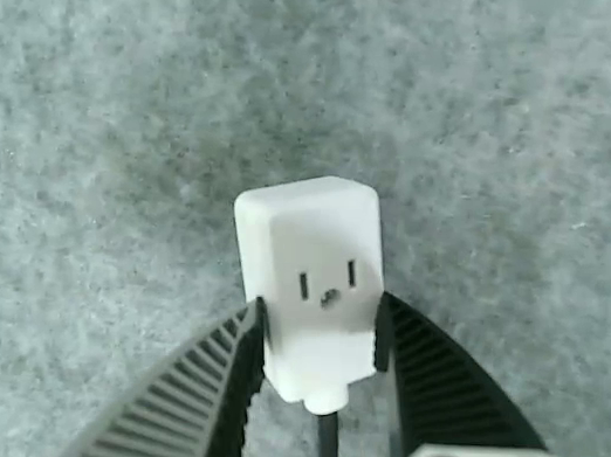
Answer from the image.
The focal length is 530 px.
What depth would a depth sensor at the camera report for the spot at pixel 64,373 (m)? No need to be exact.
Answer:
0.17 metres
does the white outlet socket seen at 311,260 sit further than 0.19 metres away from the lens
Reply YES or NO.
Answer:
NO
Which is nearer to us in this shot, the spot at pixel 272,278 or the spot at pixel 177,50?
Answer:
the spot at pixel 272,278
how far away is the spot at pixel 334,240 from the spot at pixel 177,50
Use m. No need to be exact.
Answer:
0.07 metres
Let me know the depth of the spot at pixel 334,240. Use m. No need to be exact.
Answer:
0.12 metres
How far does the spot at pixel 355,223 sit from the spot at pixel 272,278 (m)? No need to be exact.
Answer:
0.02 metres
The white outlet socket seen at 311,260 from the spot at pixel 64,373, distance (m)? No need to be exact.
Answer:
0.10 metres
